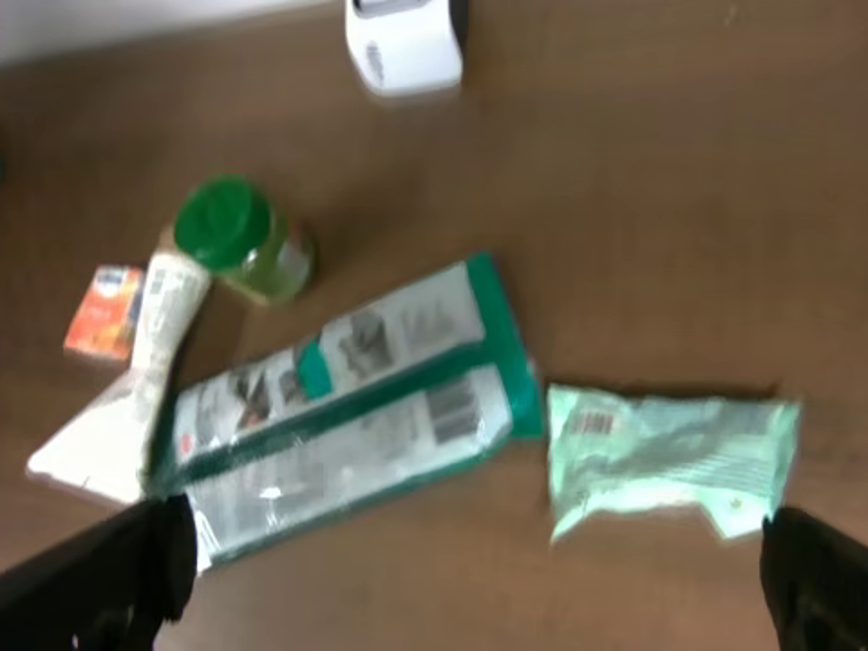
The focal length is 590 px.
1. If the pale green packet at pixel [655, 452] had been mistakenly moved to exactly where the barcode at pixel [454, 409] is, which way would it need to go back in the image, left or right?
right
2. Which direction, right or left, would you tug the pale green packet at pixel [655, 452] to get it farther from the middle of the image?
right
